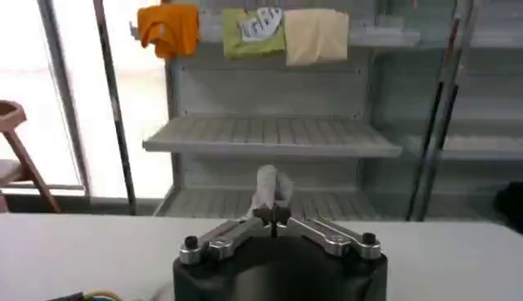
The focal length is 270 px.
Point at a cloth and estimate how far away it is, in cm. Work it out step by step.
Location: (316, 27)
Opposite edges: (285, 37), (347, 37)
Span in pixels = 347 - 285 = 62 px
True span ≈ 18.9 cm
Distance = focal length * true span / span in pixels = 270 * 18.9 / 62 = 82.3 cm
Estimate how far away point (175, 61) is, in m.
1.208
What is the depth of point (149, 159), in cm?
161.0
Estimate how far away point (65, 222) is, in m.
0.400
